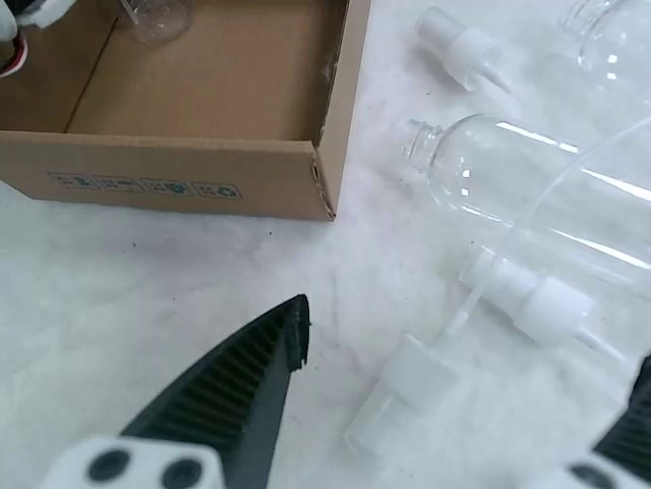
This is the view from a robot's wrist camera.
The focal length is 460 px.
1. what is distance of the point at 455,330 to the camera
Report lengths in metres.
About 0.175 m.
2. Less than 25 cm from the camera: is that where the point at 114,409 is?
yes
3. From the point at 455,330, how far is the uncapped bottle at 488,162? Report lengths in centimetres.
Estimated: 7.6 cm.
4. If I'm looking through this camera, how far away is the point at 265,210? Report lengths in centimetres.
Somewhere near 19.5 cm.
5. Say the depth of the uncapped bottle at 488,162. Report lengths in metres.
I'd estimate 0.200 m.
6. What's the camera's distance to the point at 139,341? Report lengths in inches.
The point at 139,341 sits about 7.4 in away.
